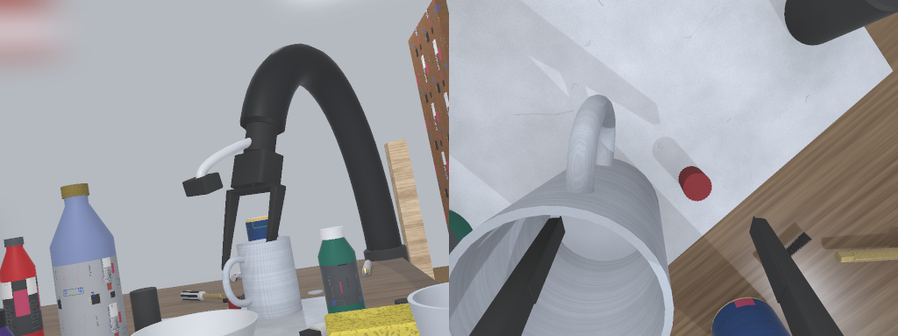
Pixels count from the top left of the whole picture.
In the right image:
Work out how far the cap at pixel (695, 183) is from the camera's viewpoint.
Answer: About 16.4 cm
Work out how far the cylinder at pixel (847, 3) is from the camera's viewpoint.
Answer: About 12.9 cm
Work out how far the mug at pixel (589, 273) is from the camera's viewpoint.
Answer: About 17.0 cm
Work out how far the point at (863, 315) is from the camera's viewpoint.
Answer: About 22.5 cm
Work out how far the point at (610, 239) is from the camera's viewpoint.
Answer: About 18.6 cm
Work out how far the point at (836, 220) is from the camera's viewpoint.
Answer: About 20.6 cm
